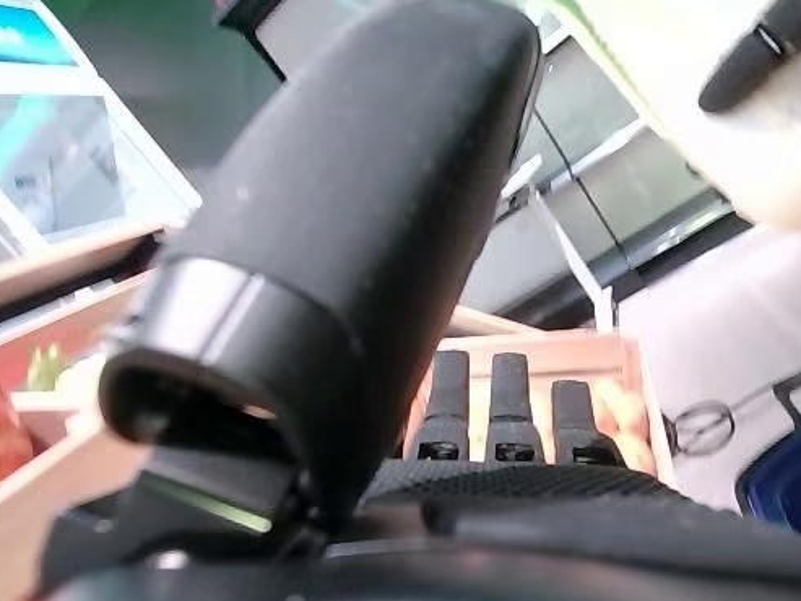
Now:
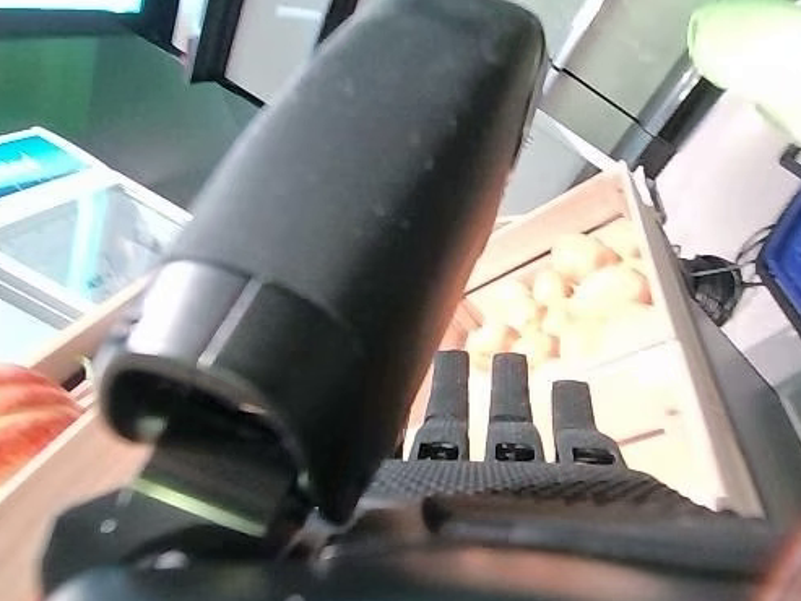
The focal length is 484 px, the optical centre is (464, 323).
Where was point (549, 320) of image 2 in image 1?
hidden
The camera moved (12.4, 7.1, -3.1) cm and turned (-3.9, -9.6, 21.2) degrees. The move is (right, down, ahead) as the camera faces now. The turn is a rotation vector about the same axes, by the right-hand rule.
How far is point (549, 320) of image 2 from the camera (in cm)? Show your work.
Match in image 1: hidden, so can't triangulate
Depth by eye ~ 63.7 cm
